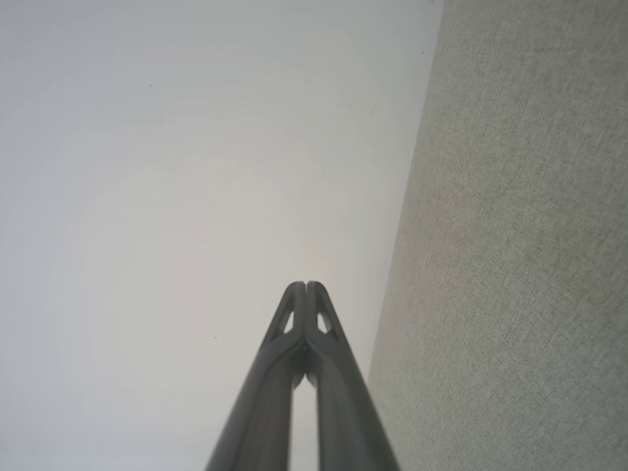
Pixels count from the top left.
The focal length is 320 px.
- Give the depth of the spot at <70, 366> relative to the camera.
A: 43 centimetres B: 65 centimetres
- B
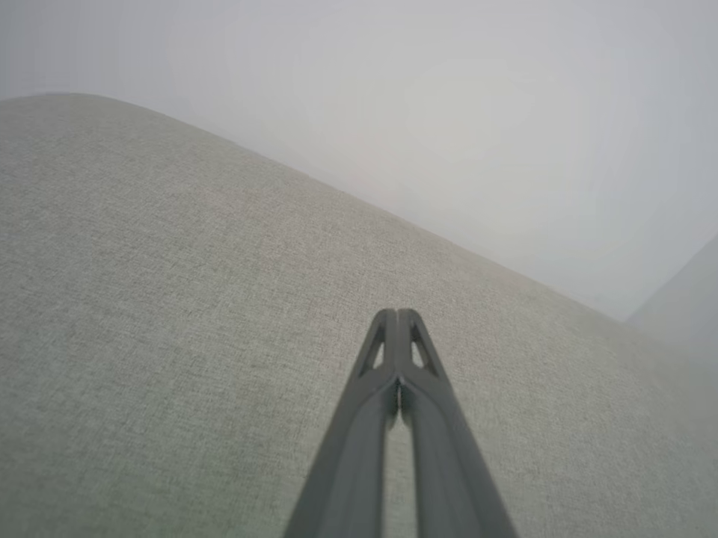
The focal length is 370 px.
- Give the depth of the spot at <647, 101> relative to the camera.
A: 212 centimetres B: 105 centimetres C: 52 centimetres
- C
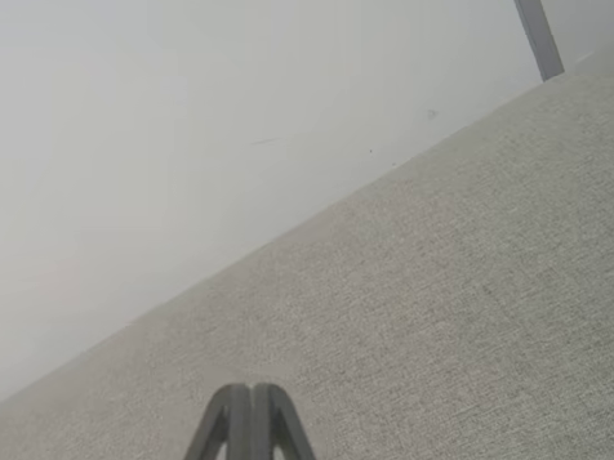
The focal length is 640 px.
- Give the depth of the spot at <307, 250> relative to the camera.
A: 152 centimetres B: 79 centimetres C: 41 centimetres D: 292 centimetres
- C
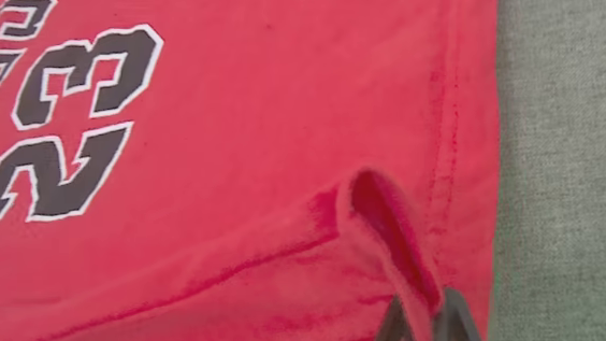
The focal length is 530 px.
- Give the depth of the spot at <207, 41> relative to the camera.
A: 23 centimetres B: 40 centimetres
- A
